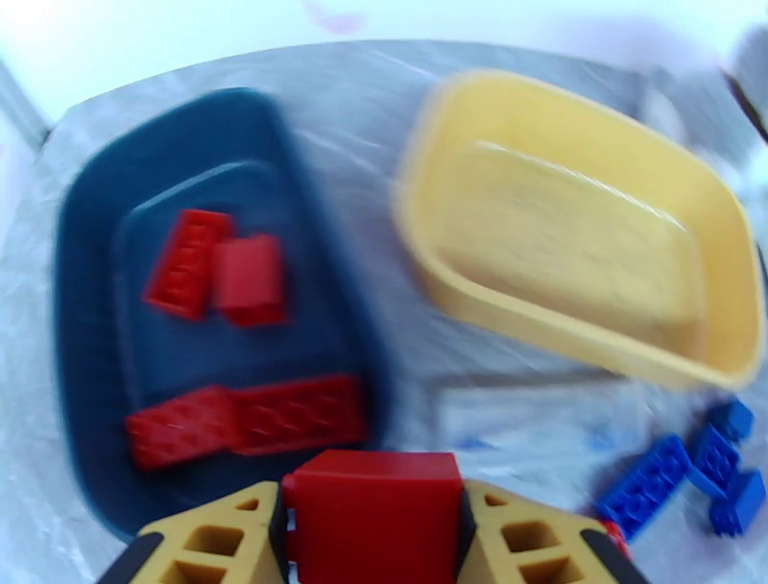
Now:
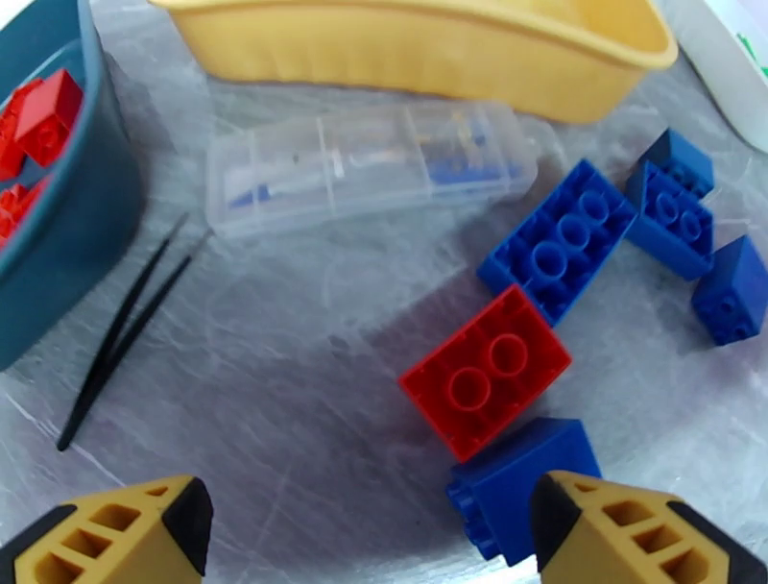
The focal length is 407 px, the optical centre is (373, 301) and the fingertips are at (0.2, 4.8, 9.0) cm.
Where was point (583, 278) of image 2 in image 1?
[651, 510]
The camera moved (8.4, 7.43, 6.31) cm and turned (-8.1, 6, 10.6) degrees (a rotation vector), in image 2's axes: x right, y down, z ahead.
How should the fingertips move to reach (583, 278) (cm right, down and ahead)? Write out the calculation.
In image 1: (651, 510)
Lens distortion: too large to triangulate
Depth ~ 12.5 cm
Right of the camera ~ 7.2 cm
Down from the camera ~ -0.8 cm
From the fingertips = (right, down, depth) - fingertips = (7.2, -0.8, 12.5) - (0.2, 4.8, 9.0) = (7.0, -5.6, 3.5) cm
Is that point where the fingertips would close? no
